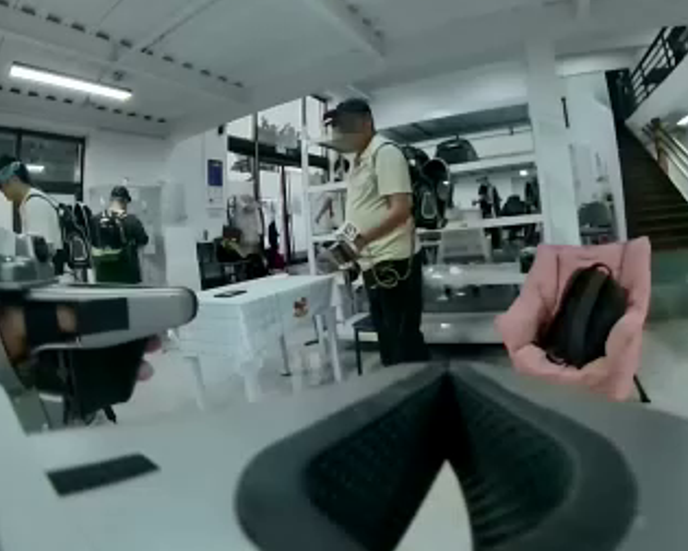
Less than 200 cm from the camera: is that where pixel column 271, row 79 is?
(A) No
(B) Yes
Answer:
(A) No
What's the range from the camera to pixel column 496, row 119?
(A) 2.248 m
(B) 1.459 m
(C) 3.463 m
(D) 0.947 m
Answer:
(A) 2.248 m
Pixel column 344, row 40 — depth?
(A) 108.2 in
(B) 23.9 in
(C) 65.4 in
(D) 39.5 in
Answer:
(A) 108.2 in
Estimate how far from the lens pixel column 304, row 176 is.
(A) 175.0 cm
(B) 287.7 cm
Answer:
(B) 287.7 cm
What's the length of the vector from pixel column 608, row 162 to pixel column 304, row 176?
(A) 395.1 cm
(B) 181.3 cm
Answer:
(A) 395.1 cm
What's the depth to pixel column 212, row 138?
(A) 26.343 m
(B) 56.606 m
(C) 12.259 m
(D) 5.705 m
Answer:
(D) 5.705 m
